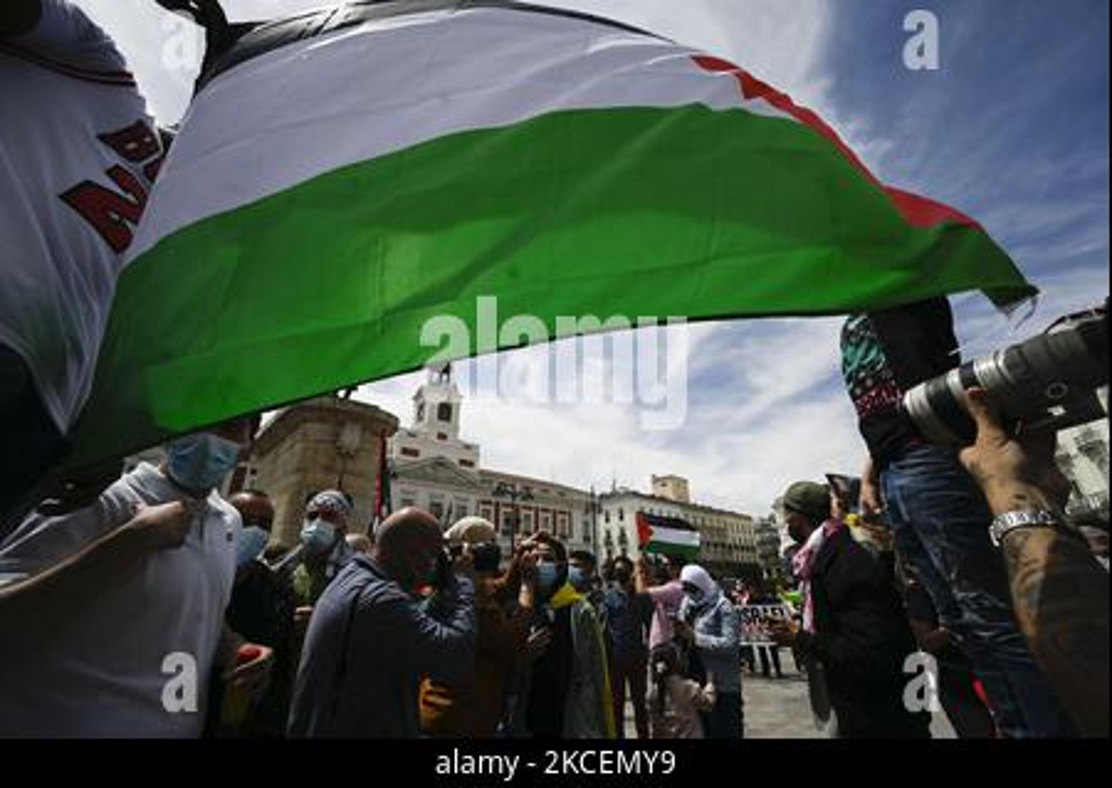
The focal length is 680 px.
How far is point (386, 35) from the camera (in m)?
1.110
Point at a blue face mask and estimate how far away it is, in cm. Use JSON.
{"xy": [201, 460], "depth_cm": 125.0}
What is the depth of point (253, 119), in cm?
104.7
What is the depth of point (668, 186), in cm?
86.9
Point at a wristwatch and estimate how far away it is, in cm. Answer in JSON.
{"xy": [1021, 522], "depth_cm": 65.7}
